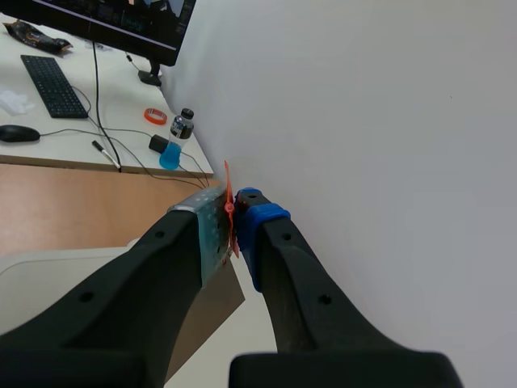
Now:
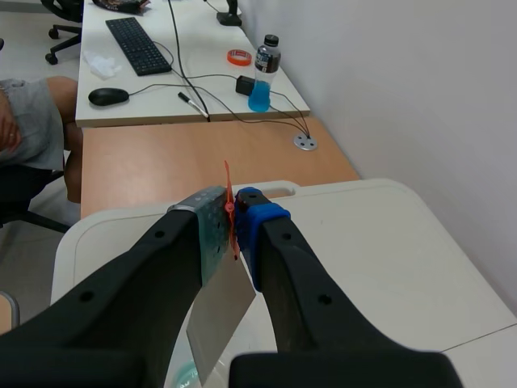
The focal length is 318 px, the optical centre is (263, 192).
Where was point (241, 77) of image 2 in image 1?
[155, 135]
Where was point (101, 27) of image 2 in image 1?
[15, 61]
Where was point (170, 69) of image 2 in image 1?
[86, 117]
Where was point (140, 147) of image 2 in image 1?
[46, 189]
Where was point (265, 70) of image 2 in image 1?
[179, 136]
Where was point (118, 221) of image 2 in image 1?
[36, 263]
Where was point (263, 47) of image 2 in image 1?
[180, 117]
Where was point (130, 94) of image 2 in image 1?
[41, 135]
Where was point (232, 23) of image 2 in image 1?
[152, 82]
